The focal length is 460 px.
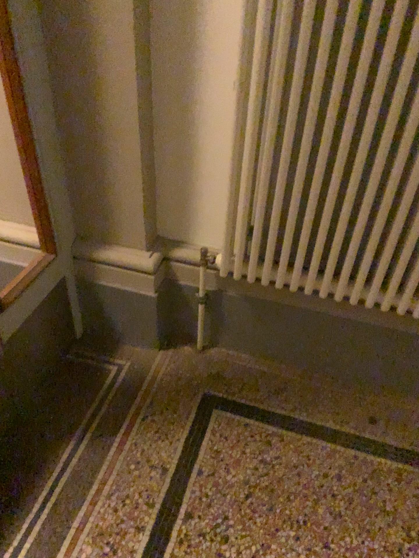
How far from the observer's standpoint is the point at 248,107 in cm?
117

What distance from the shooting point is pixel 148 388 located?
1677mm

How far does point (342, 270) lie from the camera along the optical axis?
138cm

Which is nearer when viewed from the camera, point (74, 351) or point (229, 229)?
point (229, 229)

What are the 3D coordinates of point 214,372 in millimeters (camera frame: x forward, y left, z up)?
(1749, -20, -377)

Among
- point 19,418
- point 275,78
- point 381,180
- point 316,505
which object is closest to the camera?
point 275,78

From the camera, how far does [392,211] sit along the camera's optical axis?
126 cm

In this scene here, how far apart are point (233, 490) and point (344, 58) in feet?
3.98

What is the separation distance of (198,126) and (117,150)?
249 mm

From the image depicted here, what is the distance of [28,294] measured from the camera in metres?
1.43

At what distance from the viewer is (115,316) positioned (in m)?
1.72

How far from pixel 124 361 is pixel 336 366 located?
793 millimetres

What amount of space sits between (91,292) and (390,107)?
1.15 m

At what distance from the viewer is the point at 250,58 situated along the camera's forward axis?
3.58ft

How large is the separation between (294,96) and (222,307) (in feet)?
2.67

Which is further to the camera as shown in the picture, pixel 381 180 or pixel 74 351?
pixel 74 351

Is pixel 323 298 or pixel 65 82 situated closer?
pixel 65 82

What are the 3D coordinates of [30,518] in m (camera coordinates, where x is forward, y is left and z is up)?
(1.30, 0.50, -0.69)

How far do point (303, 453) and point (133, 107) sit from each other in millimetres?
1191

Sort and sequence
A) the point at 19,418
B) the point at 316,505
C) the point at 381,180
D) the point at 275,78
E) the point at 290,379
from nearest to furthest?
the point at 275,78
the point at 381,180
the point at 316,505
the point at 19,418
the point at 290,379

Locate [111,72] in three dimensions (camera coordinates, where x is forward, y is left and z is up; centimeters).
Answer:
(123, 26, 53)

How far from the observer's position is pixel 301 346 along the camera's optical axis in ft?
5.54

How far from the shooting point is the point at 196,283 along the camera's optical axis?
5.43ft
